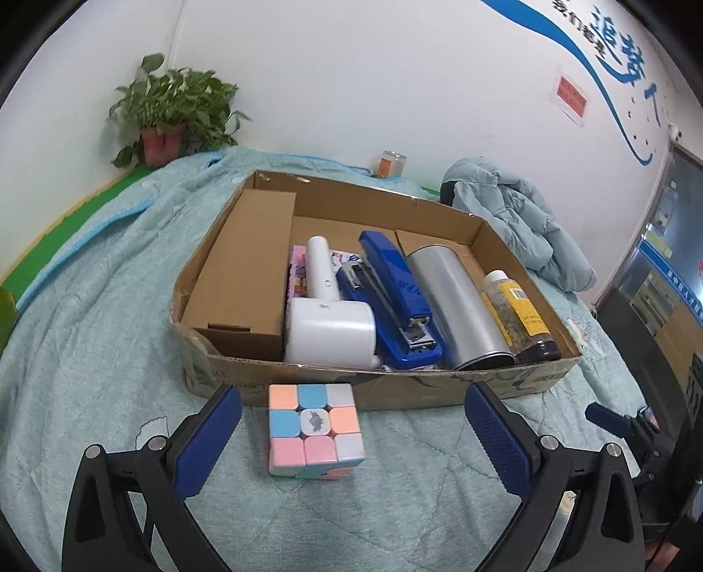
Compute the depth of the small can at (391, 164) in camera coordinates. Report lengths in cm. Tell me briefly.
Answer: Roughly 82.7cm.
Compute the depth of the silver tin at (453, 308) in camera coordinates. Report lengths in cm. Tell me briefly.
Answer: Roughly 26.6cm.
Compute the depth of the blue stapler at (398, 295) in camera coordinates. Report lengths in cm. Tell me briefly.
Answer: Roughly 23.3cm.
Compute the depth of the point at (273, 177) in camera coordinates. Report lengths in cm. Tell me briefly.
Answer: Roughly 42.6cm.
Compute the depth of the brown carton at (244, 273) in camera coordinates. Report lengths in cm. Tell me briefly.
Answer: Roughly 25.3cm.
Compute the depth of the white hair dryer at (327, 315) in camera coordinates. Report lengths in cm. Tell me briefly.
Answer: Roughly 19.7cm.
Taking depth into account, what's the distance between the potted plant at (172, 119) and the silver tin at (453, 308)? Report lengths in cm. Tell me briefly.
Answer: Roughly 84.3cm.
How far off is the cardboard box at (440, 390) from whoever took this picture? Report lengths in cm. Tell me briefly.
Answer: Roughly 23.1cm from the viewpoint.
